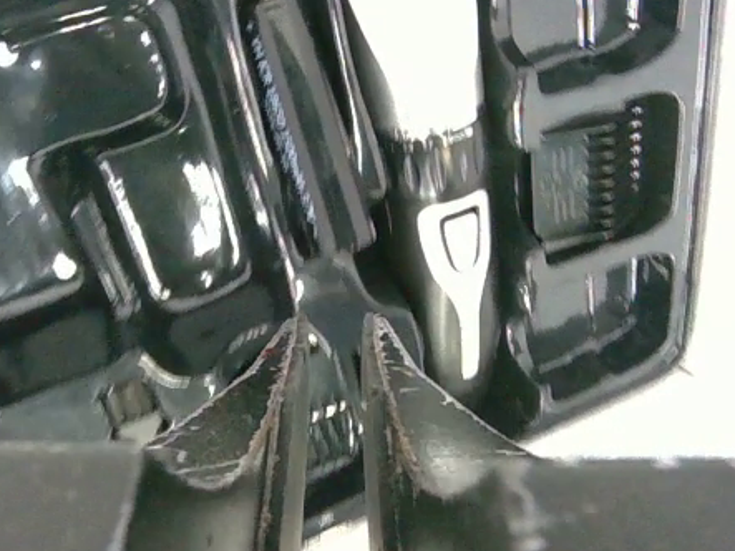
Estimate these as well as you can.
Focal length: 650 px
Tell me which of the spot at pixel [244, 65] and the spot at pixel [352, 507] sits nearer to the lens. The spot at pixel [244, 65].
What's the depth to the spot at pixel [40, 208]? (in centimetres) ~18.2 centimeters.
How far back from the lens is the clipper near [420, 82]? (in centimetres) ~17.5 centimeters.
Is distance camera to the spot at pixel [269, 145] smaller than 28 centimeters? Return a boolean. True
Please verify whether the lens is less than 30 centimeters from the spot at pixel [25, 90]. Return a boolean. True
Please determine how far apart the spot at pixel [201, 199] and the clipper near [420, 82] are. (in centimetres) ~7.2 centimeters.
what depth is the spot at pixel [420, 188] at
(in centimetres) ~19.0 centimeters.
